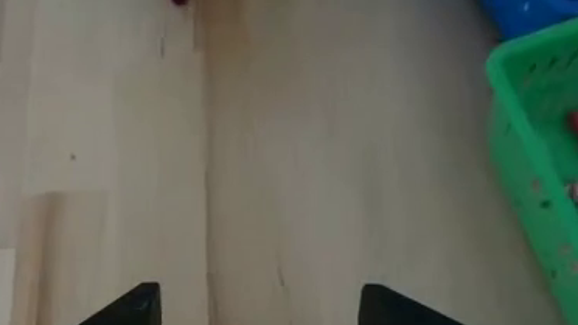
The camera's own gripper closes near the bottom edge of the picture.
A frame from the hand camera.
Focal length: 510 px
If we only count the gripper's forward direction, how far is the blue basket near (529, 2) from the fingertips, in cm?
I'd say 8.8 centimeters.
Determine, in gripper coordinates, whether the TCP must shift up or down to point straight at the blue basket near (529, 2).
Move up.
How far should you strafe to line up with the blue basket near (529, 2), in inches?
3.7 inches to the right, approximately.
